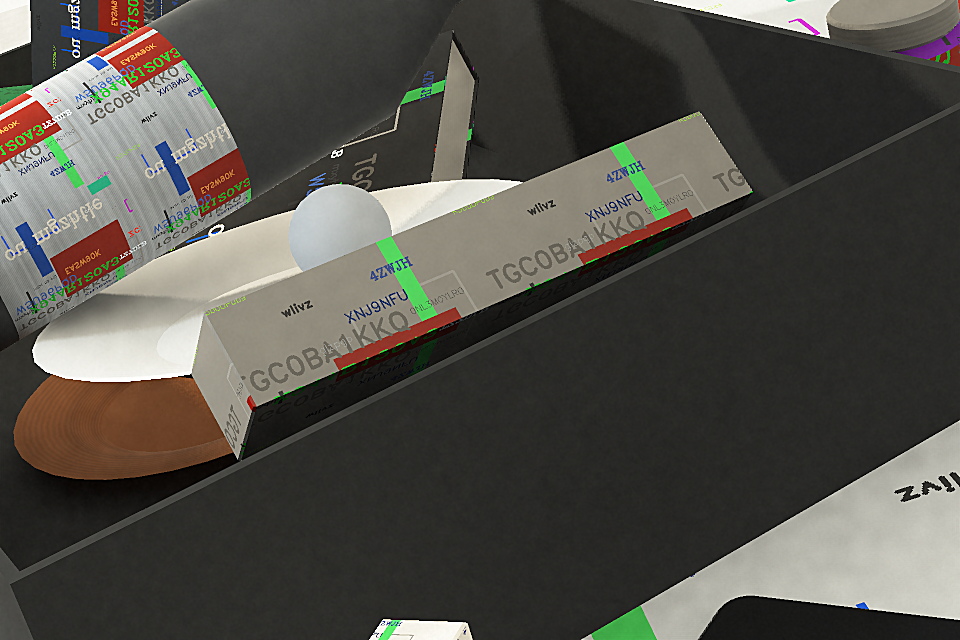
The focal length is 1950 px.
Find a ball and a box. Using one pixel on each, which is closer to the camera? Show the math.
Ball: at (335, 224), depth ≈ 78.7 cm
Box: at (454, 281), depth ≈ 65.9 cm
Depths: 65.9 < 78.7
Closer to the camera: box
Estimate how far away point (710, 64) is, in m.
0.88
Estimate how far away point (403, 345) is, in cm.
64.6
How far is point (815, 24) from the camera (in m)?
1.19
